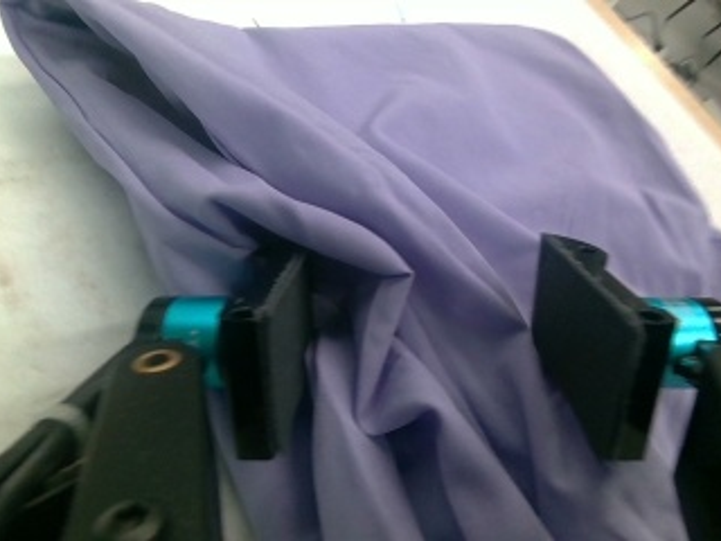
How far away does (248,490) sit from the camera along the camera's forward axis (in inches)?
3.04

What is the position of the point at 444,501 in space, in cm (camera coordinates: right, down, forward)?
(1.4, 3.7, 7.7)

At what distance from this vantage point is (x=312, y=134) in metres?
0.095

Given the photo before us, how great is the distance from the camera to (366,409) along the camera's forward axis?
0.269 ft

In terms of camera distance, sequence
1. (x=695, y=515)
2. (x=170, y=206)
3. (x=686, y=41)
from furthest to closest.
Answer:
(x=686, y=41), (x=170, y=206), (x=695, y=515)

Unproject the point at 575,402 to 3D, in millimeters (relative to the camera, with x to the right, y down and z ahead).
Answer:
(37, 23, 83)

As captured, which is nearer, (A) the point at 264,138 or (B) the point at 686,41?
(A) the point at 264,138

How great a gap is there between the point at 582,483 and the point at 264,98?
0.292ft

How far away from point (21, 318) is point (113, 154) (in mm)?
34

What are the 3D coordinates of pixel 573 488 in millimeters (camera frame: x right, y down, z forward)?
(35, 36, 79)

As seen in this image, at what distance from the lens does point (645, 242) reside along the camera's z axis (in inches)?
6.27

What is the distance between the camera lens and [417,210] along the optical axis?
102 millimetres

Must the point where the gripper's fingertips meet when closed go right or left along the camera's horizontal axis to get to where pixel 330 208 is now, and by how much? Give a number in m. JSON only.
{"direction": "left", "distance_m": 0.020}

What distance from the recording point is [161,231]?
0.088 meters

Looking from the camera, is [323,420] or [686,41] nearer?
[323,420]

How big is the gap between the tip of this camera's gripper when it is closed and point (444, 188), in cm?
3.1

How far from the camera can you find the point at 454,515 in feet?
0.250

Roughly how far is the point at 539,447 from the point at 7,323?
9.7cm

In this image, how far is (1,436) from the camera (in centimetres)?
8.1

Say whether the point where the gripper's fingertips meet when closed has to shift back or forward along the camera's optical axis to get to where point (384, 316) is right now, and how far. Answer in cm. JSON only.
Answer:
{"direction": "back", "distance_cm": 2.3}

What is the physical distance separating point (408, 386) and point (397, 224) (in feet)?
0.103

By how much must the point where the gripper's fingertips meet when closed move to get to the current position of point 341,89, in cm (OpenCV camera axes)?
(-2.0, -5.8, 2.3)

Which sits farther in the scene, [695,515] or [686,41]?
[686,41]

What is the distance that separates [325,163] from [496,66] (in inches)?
4.78

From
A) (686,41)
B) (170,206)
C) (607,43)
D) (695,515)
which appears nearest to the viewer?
(695,515)

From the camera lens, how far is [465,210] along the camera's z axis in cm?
12.2

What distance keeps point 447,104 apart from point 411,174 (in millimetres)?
47
